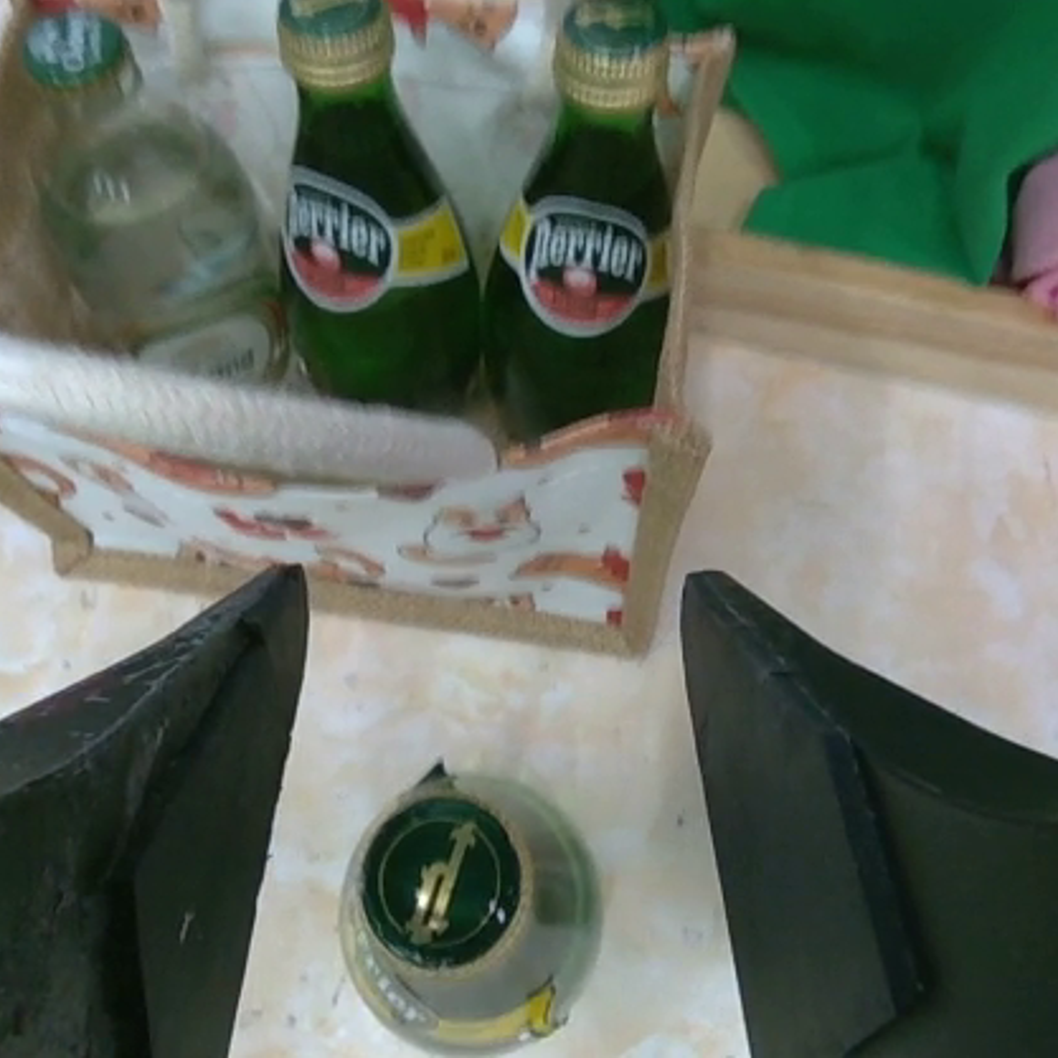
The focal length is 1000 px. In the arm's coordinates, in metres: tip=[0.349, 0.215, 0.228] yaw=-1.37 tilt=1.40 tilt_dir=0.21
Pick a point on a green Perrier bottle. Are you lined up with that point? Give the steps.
Green Perrier bottle: at (381, 285)
Spot straight below the gripper: (507, 833)
Offset right in the image ≈ -0.037 m
Offset up in the image ≈ 0.135 m
Image right, in the arm's axes = (cos(yaw), sin(yaw)) = (cos(-1.37), sin(-1.37)) = (0.199, -0.980)
Image up, in the arm's axes = (-sin(yaw), cos(yaw)) = (0.980, 0.199)
Move = offset right · image right + offset up · image up = -0.037 · (0.199, -0.980) + 0.135 · (0.980, 0.199) = (0.125, 0.063) m
Target = tip + move = (0.349, 0.215) + (0.125, 0.063) = (0.474, 0.278) m
Distance to move = √(0.125² + 0.063²) = 0.140 m
Lined up (within 0.02 m)? 0.140 ≥ 0.02, so no
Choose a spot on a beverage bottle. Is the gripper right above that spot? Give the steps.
Beverage bottle: at (156, 232)
Spot straight below the gripper: (507, 833)
Offset right in the image ≈ -0.104 m
Offset up in the image ≈ 0.147 m
Image right, in the arm's axes = (cos(yaw), sin(yaw)) = (cos(-1.37), sin(-1.37)) = (0.199, -0.980)
Image up, in the arm's axes = (-sin(yaw), cos(yaw)) = (0.980, 0.199)
Move = offset right · image right + offset up · image up = -0.104 · (0.199, -0.980) + 0.147 · (0.980, 0.199) = (0.123, 0.131) m
Target = tip + move = (0.349, 0.215) + (0.123, 0.131) = (0.472, 0.346) m
Distance to move = √(0.123² + 0.131²) = 0.180 m
Lined up (within 0.02 m)? 0.180 ≥ 0.02, so no
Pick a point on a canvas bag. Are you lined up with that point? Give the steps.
Canvas bag: at (150, 488)
Spot straight below the gripper: (507, 833)
Offset right in the image ≈ -0.089 m
Offset up in the image ≈ 0.061 m
Image right, in the arm's axes = (cos(yaw), sin(yaw)) = (cos(-1.37), sin(-1.37)) = (0.199, -0.980)
Image up, in the arm's axes = (-sin(yaw), cos(yaw)) = (0.980, 0.199)
Move = offset right · image right + offset up · image up = -0.089 · (0.199, -0.980) + 0.061 · (0.980, 0.199) = (0.042, 0.099) m
Target = tip + move = (0.349, 0.215) + (0.042, 0.099) = (0.391, 0.314) m
Distance to move = √(0.042² + 0.099²) = 0.108 m
Lined up (within 0.02 m)? 0.108 ≥ 0.02, so no
